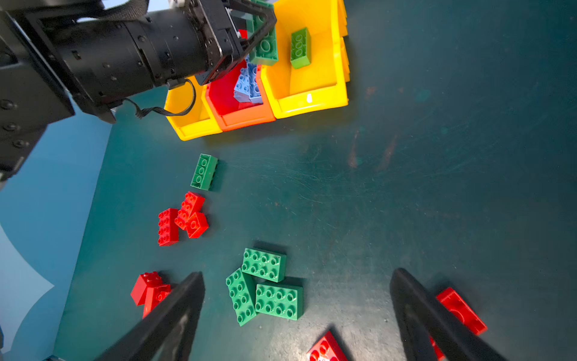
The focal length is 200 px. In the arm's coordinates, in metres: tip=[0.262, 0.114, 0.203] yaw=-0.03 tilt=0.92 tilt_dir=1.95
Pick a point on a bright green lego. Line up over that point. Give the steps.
Bright green lego: at (265, 265)
Where the gripper would land: (356, 261)
Error right in the image ≈ -0.124 m
Error up in the image ≈ -0.006 m
Image right, in the arm's axes = (cos(yaw), sin(yaw)) = (cos(-0.03), sin(-0.03)) = (1.000, -0.030)
Image up, in the arm's axes = (-sin(yaw), cos(yaw)) = (0.030, 1.000)
Move = error right × image right + error up × image up = -0.124 × (1.000, -0.030) + (-0.006) × (0.030, 1.000) = (-0.124, -0.002) m
Target = tip + move = (0.262, 0.114) + (-0.124, -0.002) = (0.138, 0.112) m
Distance to move = √((-0.124)² + (-0.002)²) = 0.124 m
Lined up before the move (within 0.02 m)? 0.124 ≥ 0.02, so no
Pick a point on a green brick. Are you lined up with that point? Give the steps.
Green brick: at (239, 281)
Where the gripper would land: (356, 261)
Error right in the image ≈ -0.170 m
Error up in the image ≈ -0.028 m
Image right, in the arm's axes = (cos(yaw), sin(yaw)) = (cos(-0.03), sin(-0.03)) = (1.000, -0.030)
Image up, in the arm's axes = (-sin(yaw), cos(yaw)) = (0.030, 1.000)
Move = error right × image right + error up × image up = -0.170 × (1.000, -0.030) + (-0.028) × (0.030, 1.000) = (-0.171, -0.023) m
Target = tip + move = (0.262, 0.114) + (-0.171, -0.023) = (0.091, 0.091) m
Distance to move = √((-0.171)² + (-0.023)²) = 0.173 m
Lined up (within 0.02 m)? 0.173 ≥ 0.02, so no
